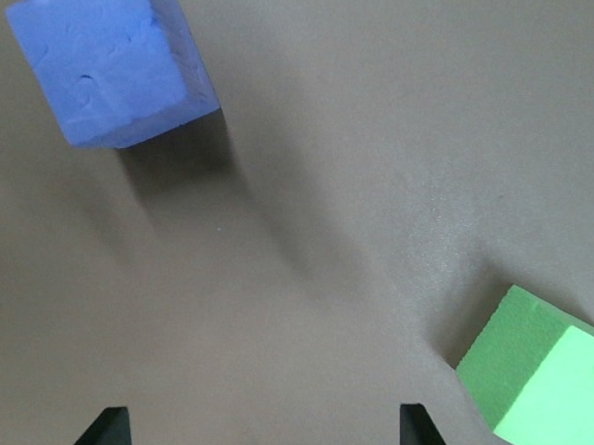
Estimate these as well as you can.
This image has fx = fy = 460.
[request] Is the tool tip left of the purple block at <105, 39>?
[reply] nope
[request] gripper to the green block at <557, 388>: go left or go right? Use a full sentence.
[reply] Compared with the jaws, the green block at <557, 388> is off to the right.
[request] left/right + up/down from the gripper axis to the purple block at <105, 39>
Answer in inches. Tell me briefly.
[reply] You'd move 2.6 inches left and 5.5 inches up.
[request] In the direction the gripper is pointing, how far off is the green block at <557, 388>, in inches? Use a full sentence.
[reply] The green block at <557, 388> lies ahead of the gripper tips, along the gripper axis, by 1.3 inches.
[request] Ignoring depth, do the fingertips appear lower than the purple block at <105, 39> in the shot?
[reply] Yep.
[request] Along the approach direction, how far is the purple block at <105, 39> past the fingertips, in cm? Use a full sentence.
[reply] Only counting the approach direction, the purple block at <105, 39> is forward of the fingertip plane by 3.9 centimeters.
